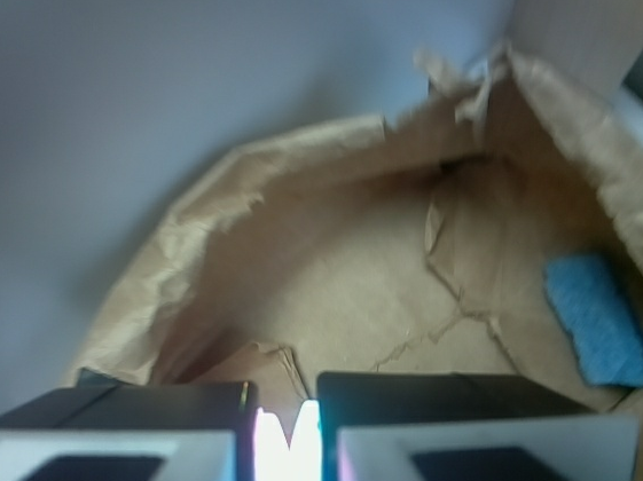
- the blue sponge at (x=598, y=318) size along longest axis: 7 cm
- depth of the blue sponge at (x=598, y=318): 19 cm
